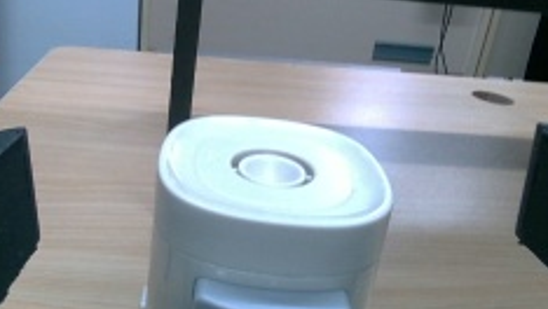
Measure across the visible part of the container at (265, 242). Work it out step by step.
Real span ≈ 5.3 cm
Edge pixels: (150, 249), (373, 274)
Span in the image = √((373 − 150)² + (274 − 249)²) = 224 px
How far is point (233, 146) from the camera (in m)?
0.14
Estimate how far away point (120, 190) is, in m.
0.36
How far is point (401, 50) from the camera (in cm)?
179.8
